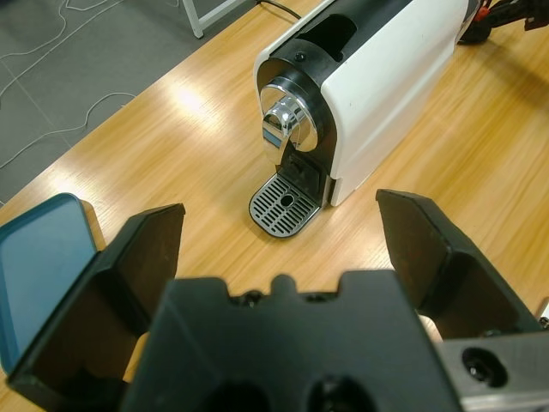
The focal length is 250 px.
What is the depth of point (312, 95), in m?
0.19
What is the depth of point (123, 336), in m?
0.08
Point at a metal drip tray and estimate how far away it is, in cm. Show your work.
Location: (280, 208)
Edges: (259, 189), (301, 227)
Size in pixels = sqrt((301 - 259)**2 + (227 - 189)**2) = 57 px
Actual size ~ 8.2 cm
Depth = focal length * actual size / size in pixels = 250 * 8.2 / 57 = 36.0 cm
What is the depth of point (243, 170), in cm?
40.6
